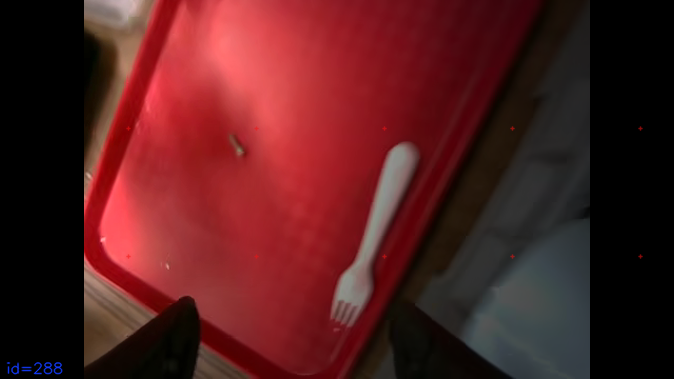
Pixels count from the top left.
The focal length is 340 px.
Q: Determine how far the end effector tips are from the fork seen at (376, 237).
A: Roughly 7.6 inches.
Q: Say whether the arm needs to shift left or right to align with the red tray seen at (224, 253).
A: Left.
